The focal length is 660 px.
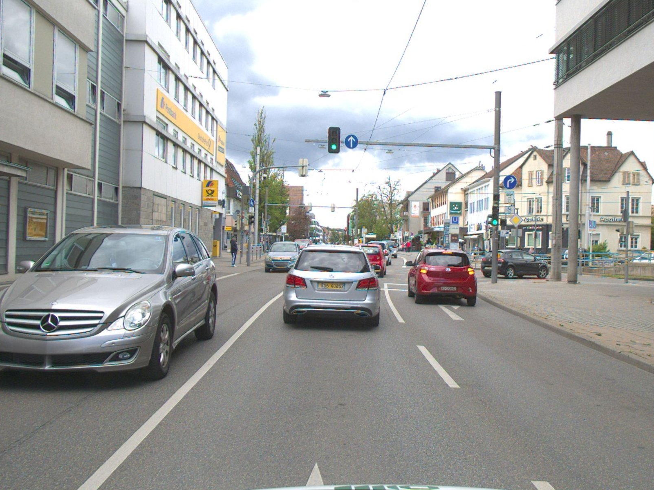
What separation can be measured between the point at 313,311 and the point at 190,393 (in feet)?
15.3

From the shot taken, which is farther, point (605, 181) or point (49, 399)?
point (605, 181)

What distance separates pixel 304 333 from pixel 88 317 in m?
4.72

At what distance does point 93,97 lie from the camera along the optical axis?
26897mm

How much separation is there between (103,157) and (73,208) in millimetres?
3763

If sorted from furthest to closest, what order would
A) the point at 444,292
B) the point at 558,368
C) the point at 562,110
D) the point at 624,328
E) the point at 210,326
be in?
the point at 562,110, the point at 444,292, the point at 624,328, the point at 210,326, the point at 558,368

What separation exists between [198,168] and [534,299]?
93.6 ft

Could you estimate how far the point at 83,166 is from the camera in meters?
23.1

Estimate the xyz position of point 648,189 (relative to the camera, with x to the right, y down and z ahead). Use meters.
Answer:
(35.78, -5.90, 72.02)

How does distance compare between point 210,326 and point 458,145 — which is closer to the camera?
point 210,326

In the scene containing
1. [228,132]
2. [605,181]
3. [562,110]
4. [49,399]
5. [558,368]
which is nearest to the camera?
[49,399]

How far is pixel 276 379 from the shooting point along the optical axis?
24.4 feet

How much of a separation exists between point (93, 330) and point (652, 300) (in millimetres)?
18182

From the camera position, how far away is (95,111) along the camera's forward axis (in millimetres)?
26874

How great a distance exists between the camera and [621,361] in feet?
31.1

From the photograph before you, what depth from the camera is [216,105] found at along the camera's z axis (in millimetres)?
49139

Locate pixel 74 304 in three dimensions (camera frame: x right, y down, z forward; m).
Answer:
(-2.69, 0.61, 7.14)

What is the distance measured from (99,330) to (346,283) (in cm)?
511

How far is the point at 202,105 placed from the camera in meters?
44.4

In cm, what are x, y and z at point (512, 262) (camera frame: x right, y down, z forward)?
(957, 87, 3373)

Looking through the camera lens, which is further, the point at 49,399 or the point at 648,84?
the point at 648,84

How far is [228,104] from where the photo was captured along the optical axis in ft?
179

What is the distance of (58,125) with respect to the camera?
20.8 metres
